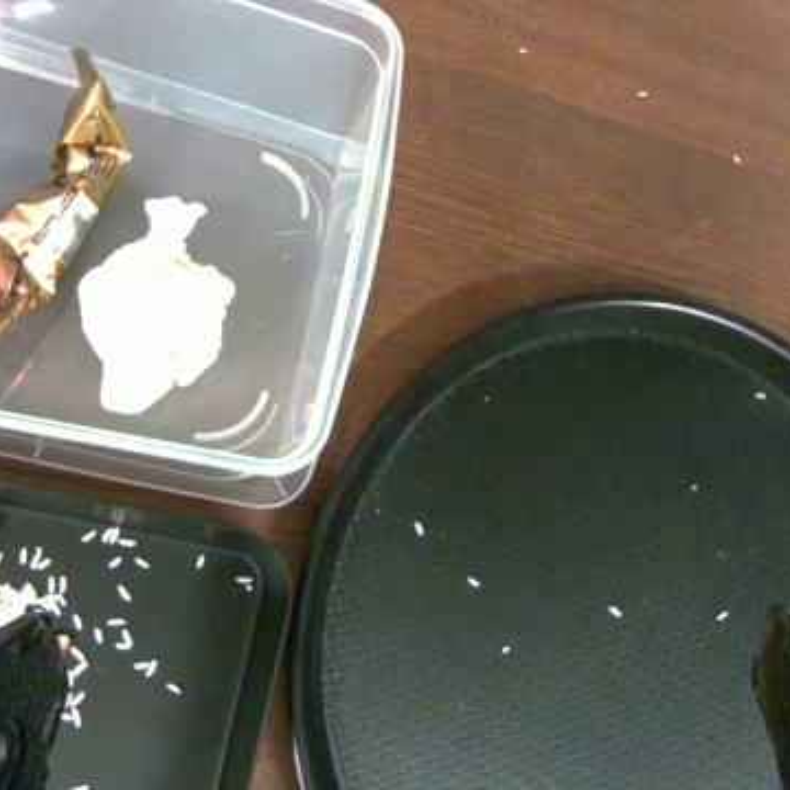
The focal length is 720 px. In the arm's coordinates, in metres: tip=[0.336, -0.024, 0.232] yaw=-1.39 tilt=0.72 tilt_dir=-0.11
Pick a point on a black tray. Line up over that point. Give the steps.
Black tray: pixel (646, 479)
Spot straight below the gripper: (284, 586)
Gap right in the image ≈ 0.187 m
Gap up in the image ≈ 0.055 m
Image right, in the arm's axes = (cos(yaw), sin(yaw)) = (cos(-1.39), sin(-1.39)) = (0.180, -0.984)
Image up, in the arm's axes = (-sin(yaw), cos(yaw)) = (0.984, 0.180)
Move = gap right × image right + gap up × image up = 0.187 × (0.180, -0.984) + 0.055 × (0.984, 0.180) = (0.088, -0.174) m
Goal = tip + move = (0.336, -0.024) + (0.088, -0.174) = (0.424, -0.198) m
Distance to move = √(0.088² + (-0.174)²) = 0.195 m
Lined up already (within 0.02 m)? 0.195 ≥ 0.02, so no
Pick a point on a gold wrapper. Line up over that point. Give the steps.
Gold wrapper: pixel (16, 253)
Spot straight below the gripper: (284, 586)
Gap right in the image ≈ -0.120 m
Gap up in the image ≈ 0.135 m
Image right, in the arm's axes = (cos(yaw), sin(yaw)) = (cos(-1.39), sin(-1.39)) = (0.180, -0.984)
Image up, in the arm's axes = (-sin(yaw), cos(yaw)) = (0.984, 0.180)
Move = gap right × image right + gap up × image up = -0.120 × (0.180, -0.984) + 0.135 × (0.984, 0.180) = (0.111, 0.142) m
Goal = tip + move = (0.336, -0.024) + (0.111, 0.142) = (0.447, 0.118) m
Distance to move = √(0.111² + 0.142²) = 0.180 m
Lined up already (within 0.02 m)? 0.180 ≥ 0.02, so no
